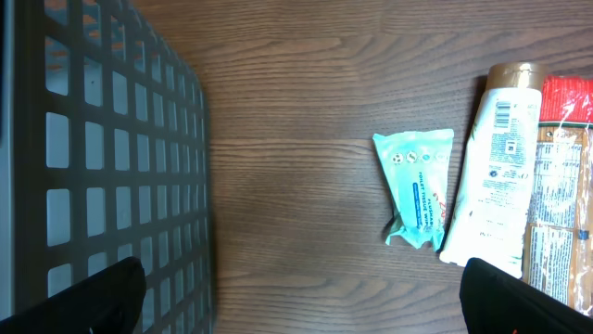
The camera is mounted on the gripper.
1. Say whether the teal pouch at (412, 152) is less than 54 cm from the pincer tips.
Yes
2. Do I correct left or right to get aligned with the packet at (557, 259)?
Right
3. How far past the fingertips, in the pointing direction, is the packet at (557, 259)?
Approx. 5.9 in
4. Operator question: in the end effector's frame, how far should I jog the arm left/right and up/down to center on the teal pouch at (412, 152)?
4.8 in to the right / 2.0 in down
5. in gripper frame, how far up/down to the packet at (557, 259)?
5.2 in down
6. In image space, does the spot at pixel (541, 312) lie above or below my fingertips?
Below
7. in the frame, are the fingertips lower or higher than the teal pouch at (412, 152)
Lower
